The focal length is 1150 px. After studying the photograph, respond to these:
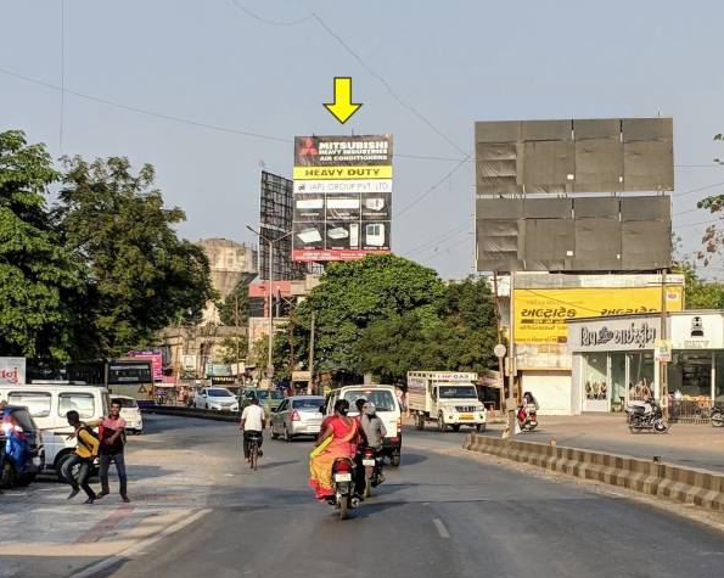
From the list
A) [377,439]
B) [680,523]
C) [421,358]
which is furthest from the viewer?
[421,358]

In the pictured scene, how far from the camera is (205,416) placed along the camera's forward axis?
7067 cm

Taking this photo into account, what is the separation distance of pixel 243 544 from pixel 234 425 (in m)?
47.5

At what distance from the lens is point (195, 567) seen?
12084mm

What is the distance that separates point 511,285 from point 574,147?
24.3m

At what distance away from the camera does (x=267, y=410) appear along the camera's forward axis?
62695 mm

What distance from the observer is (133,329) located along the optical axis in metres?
47.2

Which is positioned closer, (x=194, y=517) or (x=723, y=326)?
(x=194, y=517)

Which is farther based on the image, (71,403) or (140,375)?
(140,375)

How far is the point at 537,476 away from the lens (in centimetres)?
2673

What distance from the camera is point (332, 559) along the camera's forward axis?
1258 cm

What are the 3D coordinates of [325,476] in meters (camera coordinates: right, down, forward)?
(-0.54, 2.80, 17.22)

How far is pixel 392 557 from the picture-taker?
41.4 ft

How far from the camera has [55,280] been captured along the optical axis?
125ft

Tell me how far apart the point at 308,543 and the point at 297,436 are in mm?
28563

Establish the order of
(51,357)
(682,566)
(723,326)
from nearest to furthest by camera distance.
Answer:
(682,566), (51,357), (723,326)

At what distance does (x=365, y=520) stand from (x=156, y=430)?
3809 centimetres

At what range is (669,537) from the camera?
1445 cm

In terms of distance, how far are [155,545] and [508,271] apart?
65.5 metres

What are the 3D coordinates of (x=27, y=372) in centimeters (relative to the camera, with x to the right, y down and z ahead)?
(-1276, 320, 4387)

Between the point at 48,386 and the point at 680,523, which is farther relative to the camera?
the point at 48,386

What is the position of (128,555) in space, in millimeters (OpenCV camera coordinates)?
(-2699, 3079, 13299)

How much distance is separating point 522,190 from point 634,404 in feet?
103
